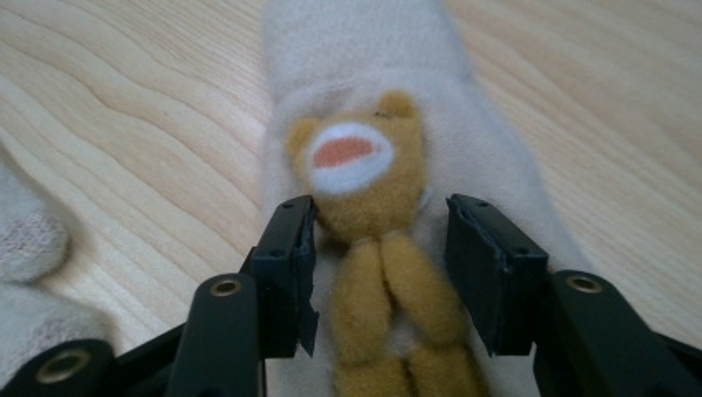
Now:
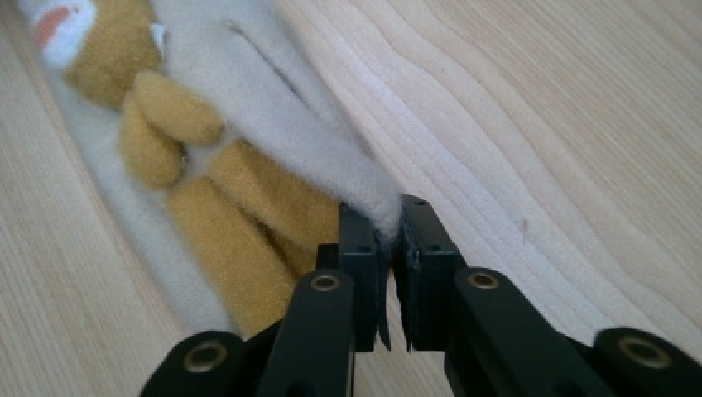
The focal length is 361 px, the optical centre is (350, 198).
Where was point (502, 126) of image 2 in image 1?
[237, 158]
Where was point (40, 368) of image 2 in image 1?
out of view
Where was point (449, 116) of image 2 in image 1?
[172, 163]
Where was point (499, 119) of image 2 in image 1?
[232, 152]
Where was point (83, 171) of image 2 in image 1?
out of view
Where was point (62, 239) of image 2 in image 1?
out of view
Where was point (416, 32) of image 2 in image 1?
[132, 81]
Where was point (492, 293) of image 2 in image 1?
on the gripper
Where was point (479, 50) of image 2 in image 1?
[206, 83]
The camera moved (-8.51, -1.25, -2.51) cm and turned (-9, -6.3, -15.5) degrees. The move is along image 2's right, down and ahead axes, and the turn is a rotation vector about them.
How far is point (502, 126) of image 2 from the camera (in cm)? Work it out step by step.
Same point in image 1: (237, 158)
Lens distortion: small
Corrected for the turn = (237, 158) rotated by (9, 6.3, 15.5) degrees = (298, 77)
Shift in x = 298 - 502 = -204 px
Pixels from centre = 298 - 350 = -52 px
Depth = (focal length * move right - pixels from centre * move ahead) / shift = (361 * (-8.51) - (-52) * (-2.51)) / (-204) = (-3072.11 - 130.52) / (-204) = -3202.63 / (-204) = 15.7 cm
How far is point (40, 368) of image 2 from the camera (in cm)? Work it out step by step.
Same point in image 1: out of view, so can't triangulate
Depth by eye: about 12.9 cm
